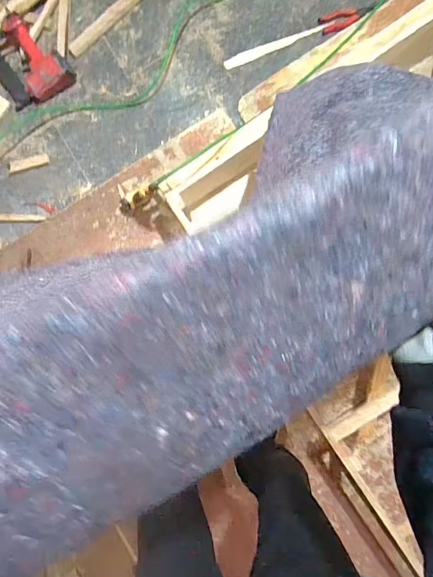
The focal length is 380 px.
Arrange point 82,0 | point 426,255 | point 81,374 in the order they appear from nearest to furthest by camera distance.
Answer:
point 81,374
point 426,255
point 82,0

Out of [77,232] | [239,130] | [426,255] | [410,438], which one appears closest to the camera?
[426,255]

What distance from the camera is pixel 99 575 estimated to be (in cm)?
124.9

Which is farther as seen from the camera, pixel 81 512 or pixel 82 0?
pixel 82 0

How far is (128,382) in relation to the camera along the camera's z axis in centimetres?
24.8

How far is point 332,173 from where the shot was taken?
10.54 inches

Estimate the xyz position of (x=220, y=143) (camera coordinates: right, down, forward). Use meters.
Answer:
(0.012, -0.431, 1.142)

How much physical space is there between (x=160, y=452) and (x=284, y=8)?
1.664 meters

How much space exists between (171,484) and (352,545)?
3.880ft

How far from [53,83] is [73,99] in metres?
0.082

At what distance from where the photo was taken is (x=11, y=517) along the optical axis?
0.240 metres

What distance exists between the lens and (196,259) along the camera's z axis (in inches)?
9.81

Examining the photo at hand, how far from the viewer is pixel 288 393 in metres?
0.285

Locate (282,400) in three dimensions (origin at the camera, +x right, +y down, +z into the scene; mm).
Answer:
(50, 85, 285)

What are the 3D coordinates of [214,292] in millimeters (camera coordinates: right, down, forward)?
(-2, 3, 252)

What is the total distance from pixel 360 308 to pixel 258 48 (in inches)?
56.62

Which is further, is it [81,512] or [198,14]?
[198,14]

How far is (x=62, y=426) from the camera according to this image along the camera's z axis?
0.241 metres

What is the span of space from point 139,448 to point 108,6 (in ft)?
5.564

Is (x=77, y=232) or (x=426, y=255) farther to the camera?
(x=77, y=232)

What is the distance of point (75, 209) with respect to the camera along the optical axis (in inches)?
51.94

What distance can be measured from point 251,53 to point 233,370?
1.469 metres

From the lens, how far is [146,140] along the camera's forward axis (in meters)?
1.357
